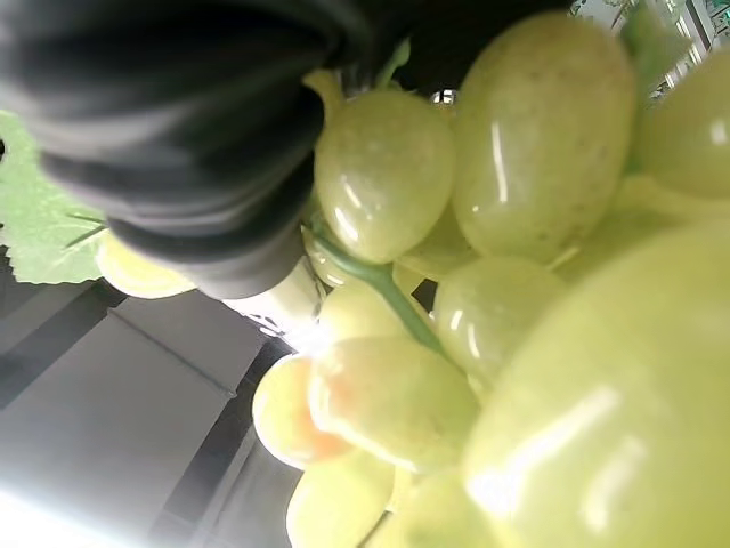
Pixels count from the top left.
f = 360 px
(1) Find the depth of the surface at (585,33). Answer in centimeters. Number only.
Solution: 6.1
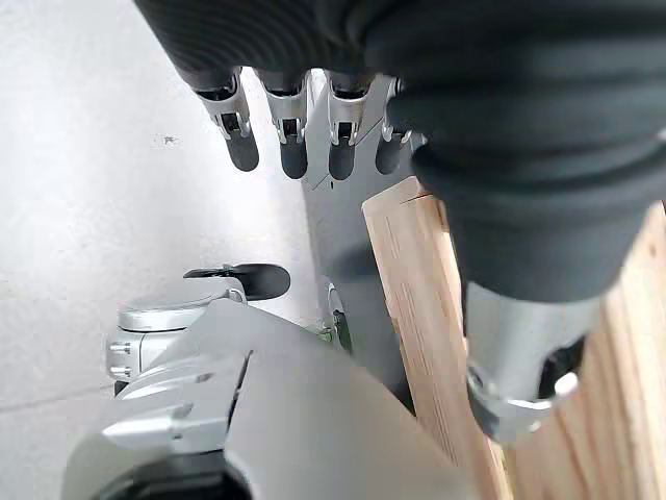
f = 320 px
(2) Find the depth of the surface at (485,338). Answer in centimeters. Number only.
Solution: 7.6
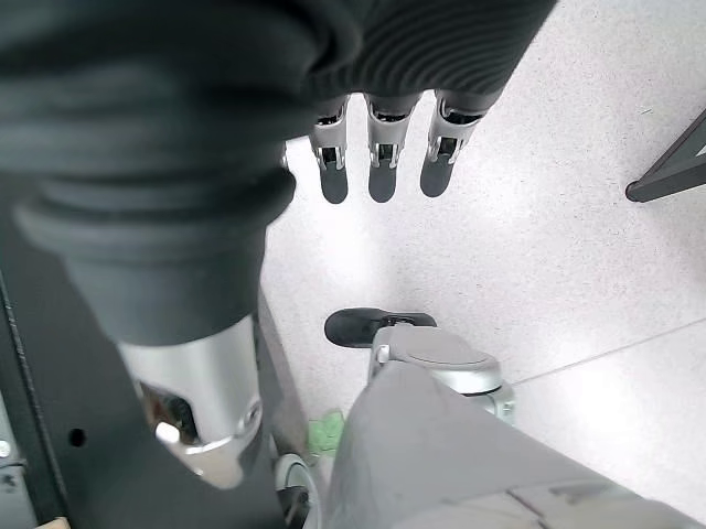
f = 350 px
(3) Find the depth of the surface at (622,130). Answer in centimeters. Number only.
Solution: 54.5
